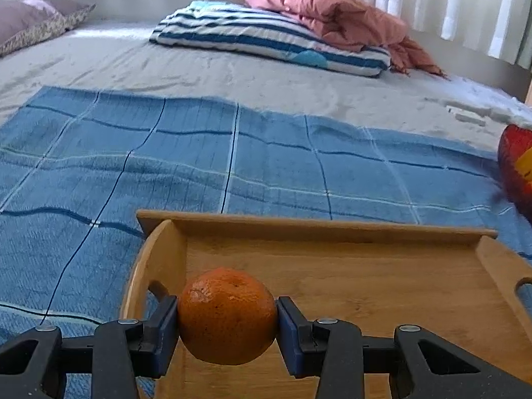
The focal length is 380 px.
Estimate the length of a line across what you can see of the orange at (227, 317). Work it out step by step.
Physical size ~ 3.6 cm
Edge pixels: (227, 268), (227, 364)
Apparent size = 364 - 268 = 96 px
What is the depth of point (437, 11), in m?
1.311
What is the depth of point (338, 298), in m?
0.273
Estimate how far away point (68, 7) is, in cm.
121.1
